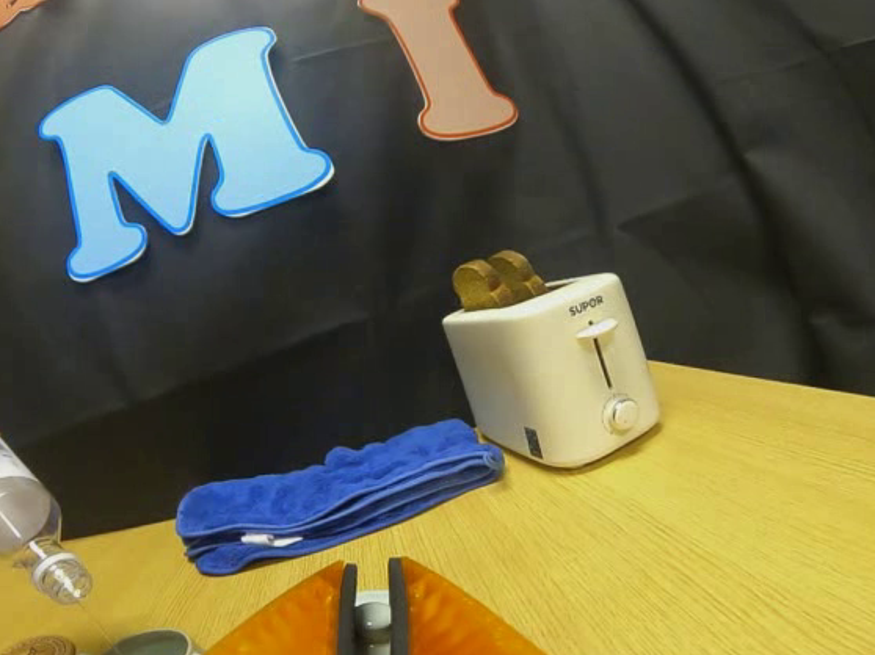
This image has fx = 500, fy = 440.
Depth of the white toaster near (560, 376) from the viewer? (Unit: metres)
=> 0.380 m
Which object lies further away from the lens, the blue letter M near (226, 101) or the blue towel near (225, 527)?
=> the blue letter M
